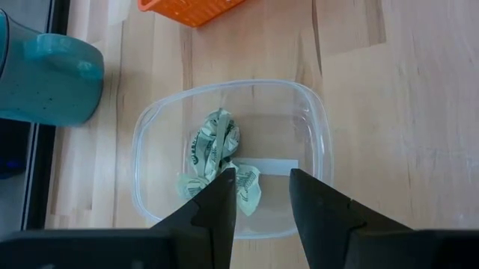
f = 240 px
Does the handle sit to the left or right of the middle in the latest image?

left

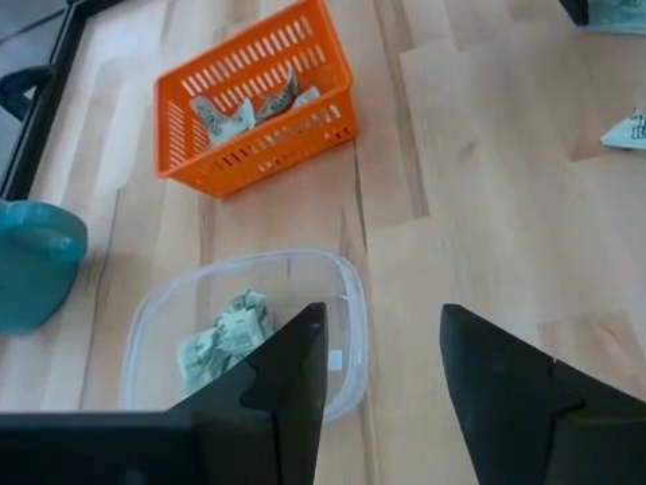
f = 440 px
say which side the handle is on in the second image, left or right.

left

